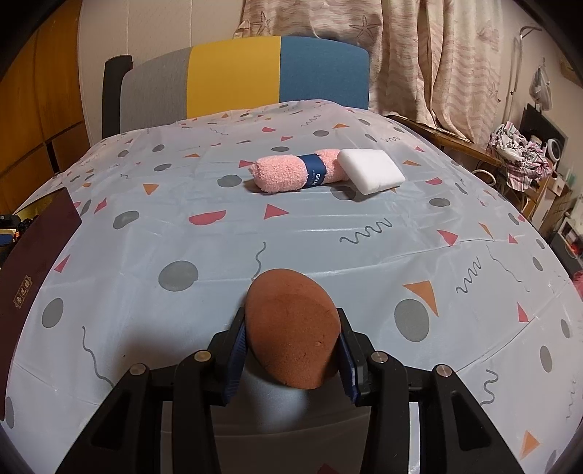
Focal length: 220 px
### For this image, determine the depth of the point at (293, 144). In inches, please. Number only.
14.6

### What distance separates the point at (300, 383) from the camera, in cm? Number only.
8.6

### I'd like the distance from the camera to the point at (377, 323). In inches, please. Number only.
5.2

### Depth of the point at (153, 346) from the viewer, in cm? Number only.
11.0

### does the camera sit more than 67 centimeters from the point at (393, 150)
no

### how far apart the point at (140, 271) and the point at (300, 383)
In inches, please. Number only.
5.8

